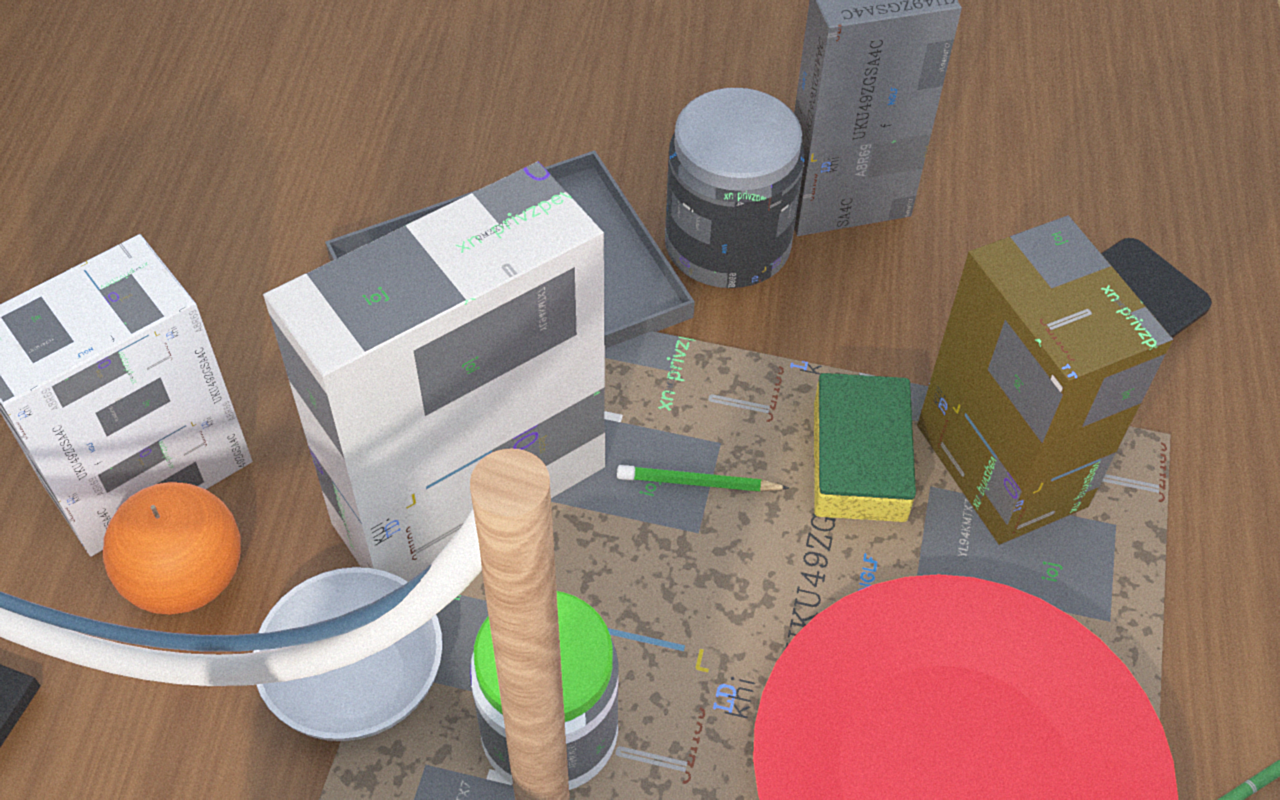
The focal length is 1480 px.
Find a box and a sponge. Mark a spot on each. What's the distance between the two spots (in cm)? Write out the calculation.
Box: at (448, 362), depth ≈ 72.5 cm
Sponge: at (863, 447), depth ≈ 87.3 cm
Offset in the image plane ≈ 23.0 cm
Depth offset = 87.3 - 72.5 = 14.8 cm
Total distance = √(offset in the image plane² + depth offset²) = √(23.0² + 14.8²) = 27.4 cm
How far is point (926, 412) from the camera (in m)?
0.901
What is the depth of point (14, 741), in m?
0.796
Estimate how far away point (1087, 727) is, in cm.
79.8
